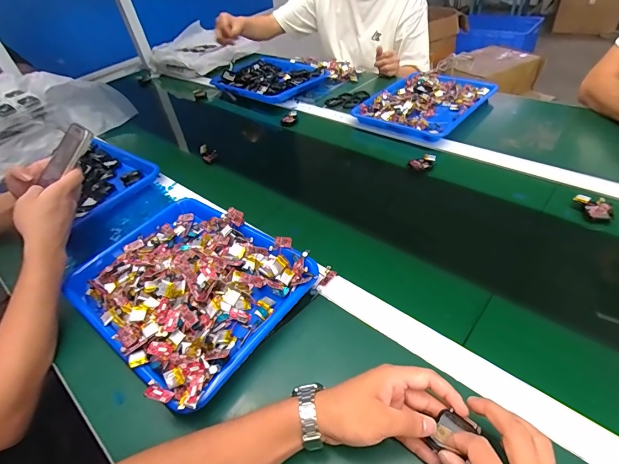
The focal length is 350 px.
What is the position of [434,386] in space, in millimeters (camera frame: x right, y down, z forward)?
(118, 145, 325)

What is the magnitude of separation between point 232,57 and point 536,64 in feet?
5.812

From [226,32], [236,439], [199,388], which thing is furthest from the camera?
[226,32]

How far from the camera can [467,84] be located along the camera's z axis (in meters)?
0.871

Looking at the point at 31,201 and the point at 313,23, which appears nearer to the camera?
the point at 31,201

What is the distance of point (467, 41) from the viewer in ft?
7.423

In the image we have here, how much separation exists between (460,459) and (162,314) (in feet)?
1.189

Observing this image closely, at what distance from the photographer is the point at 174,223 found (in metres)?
0.620

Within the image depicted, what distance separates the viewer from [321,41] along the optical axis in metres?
1.215

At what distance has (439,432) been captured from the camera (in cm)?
32.9

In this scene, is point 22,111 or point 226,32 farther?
point 226,32

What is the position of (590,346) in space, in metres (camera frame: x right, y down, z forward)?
(0.320, 0.131, 0.387)

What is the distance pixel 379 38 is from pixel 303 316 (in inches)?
39.50

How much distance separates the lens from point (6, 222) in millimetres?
674

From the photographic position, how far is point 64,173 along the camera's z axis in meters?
0.540

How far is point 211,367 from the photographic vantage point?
0.396 metres

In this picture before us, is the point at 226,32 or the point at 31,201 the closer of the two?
the point at 31,201

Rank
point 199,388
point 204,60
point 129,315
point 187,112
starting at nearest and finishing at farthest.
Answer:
point 199,388, point 129,315, point 204,60, point 187,112

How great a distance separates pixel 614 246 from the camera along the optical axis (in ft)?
3.039

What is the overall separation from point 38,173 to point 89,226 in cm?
11.5

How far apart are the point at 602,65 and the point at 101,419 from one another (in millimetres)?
1122

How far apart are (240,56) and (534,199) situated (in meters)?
1.114

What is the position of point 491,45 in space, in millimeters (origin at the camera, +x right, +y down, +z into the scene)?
(1176, -1204, 2213)
